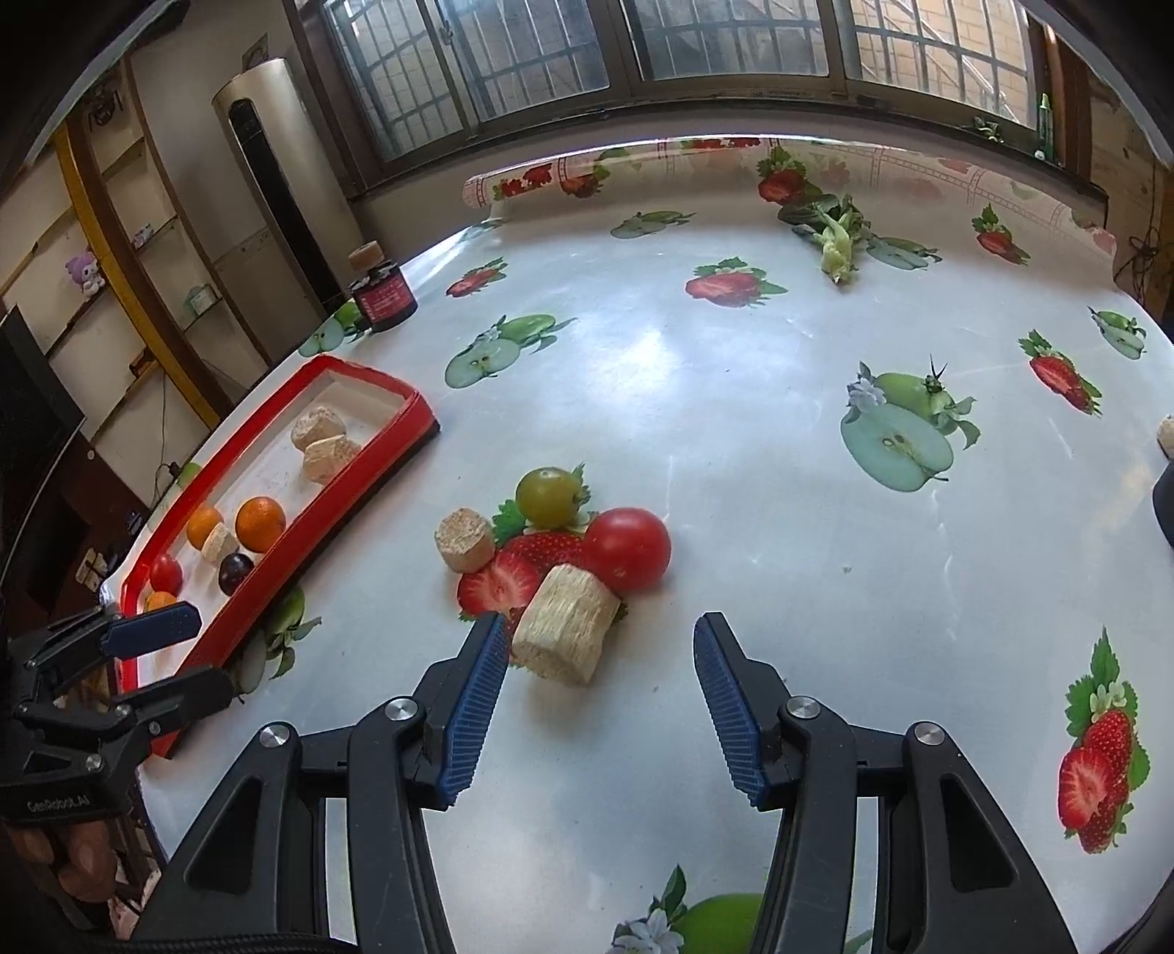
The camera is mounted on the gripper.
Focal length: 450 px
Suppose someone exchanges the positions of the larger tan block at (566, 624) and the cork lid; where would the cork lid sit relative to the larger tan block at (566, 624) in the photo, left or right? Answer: right
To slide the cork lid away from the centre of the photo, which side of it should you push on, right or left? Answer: right
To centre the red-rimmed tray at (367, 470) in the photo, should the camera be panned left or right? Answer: left
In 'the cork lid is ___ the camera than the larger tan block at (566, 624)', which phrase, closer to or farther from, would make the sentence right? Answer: farther from
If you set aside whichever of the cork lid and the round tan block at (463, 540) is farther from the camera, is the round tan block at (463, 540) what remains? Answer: yes
